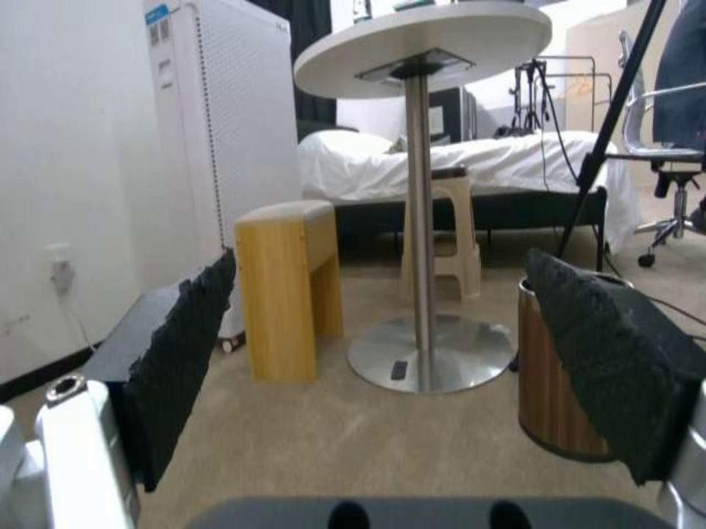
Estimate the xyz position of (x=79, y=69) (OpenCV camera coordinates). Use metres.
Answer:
(-1.130, -0.605, 1.476)

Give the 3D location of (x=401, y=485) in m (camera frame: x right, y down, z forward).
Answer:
(0.101, 0.343, 0.739)

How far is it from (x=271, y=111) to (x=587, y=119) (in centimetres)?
434.3

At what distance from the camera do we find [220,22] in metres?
1.350

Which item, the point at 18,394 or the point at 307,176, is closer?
the point at 18,394

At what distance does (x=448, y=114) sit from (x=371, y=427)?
5219 millimetres

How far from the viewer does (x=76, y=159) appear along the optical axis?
57.49 inches

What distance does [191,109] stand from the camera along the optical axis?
132.3 centimetres

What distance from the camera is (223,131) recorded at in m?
1.365

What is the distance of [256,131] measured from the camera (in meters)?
1.505

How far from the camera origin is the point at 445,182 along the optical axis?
1.743 m

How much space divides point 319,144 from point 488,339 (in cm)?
173.8

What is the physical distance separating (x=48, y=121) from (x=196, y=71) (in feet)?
2.056

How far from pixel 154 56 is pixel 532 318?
1.469 metres

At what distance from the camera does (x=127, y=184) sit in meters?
1.647

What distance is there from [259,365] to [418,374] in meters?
0.516

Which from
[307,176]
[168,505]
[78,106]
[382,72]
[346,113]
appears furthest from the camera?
[346,113]

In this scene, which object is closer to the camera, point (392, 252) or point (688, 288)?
point (688, 288)

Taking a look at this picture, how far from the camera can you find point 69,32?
144.6 cm

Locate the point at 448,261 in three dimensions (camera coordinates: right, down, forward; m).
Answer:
(0.463, -0.010, 1.745)

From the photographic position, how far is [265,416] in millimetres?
1008

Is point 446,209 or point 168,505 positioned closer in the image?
point 168,505

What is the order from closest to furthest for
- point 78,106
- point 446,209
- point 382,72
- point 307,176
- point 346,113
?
point 382,72
point 78,106
point 446,209
point 307,176
point 346,113
